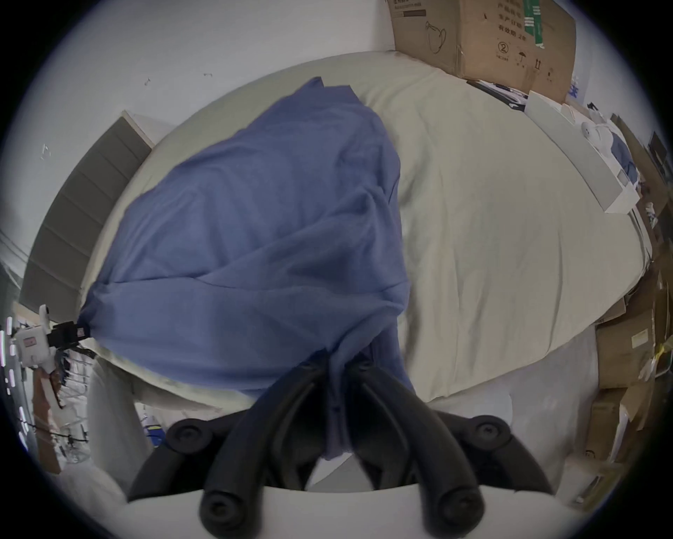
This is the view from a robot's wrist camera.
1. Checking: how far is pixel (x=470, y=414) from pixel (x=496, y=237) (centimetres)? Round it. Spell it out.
Fourteen centimetres
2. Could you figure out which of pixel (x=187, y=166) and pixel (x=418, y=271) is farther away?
Pixel (x=187, y=166)
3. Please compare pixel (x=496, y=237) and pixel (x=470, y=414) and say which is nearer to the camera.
Pixel (x=470, y=414)
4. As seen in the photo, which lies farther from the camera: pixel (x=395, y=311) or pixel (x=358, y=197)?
Pixel (x=358, y=197)
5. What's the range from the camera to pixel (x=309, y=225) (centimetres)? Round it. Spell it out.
Sixteen centimetres
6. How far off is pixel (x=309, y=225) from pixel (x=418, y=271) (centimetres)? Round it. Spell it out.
Nine centimetres
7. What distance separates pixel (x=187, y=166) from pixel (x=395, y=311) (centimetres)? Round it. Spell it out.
Thirty-four centimetres
